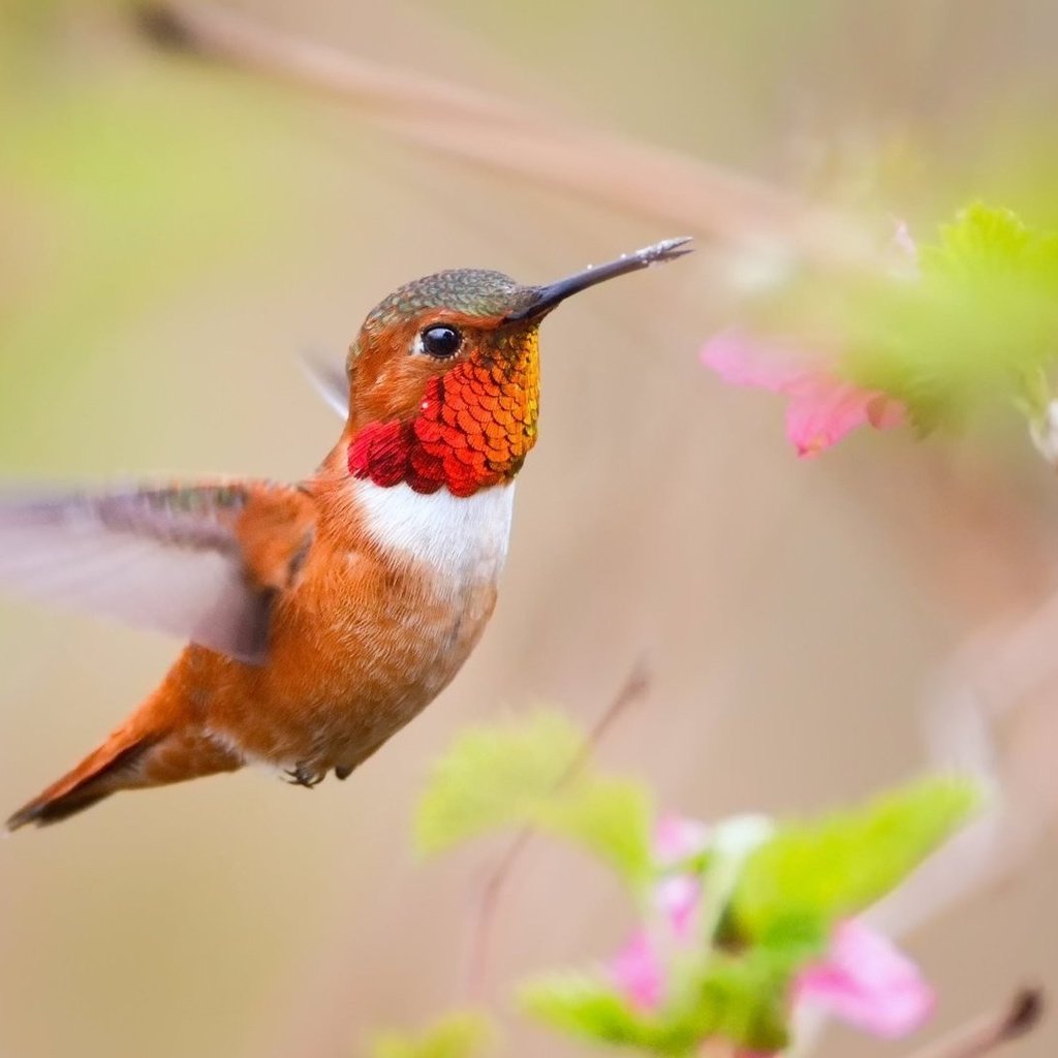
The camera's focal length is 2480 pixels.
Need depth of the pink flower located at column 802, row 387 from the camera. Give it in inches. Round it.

9 in

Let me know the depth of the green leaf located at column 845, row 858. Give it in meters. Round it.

0.23 m

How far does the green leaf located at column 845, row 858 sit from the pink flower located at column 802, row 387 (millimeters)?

43 mm

